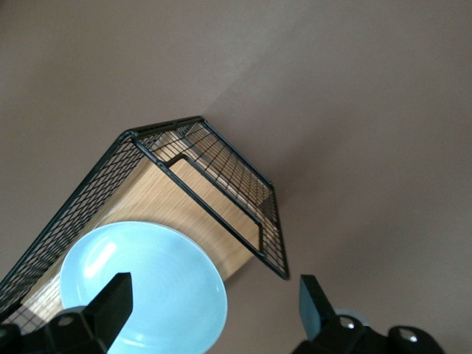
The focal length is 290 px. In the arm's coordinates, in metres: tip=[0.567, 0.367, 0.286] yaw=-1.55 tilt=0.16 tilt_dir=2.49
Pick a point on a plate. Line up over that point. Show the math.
Plate: at (179, 313)
Going straight down, the gripper lands at: (247, 172)
Gap right in the picture ≈ -0.069 m
Gap up in the picture ≈ -0.128 m
Picture right, in the arm's axes = (cos(yaw), sin(yaw)) = (cos(-1.55), sin(-1.55)) = (0.021, -1.000)
Picture up, in the arm's axes = (-sin(yaw), cos(yaw)) = (1.000, 0.021)
Move = gap right × picture right + gap up × picture up = -0.069 × (0.021, -1.000) + (-0.128) × (1.000, 0.021) = (-0.129, 0.066) m
New position = tip + move = (0.567, 0.367) + (-0.129, 0.066) = (0.438, 0.433) m
Length of the move = √((-0.129)² + 0.066²) = 0.145 m
Lined up already (within 0.02 m)? 0.145 ≥ 0.02, so no
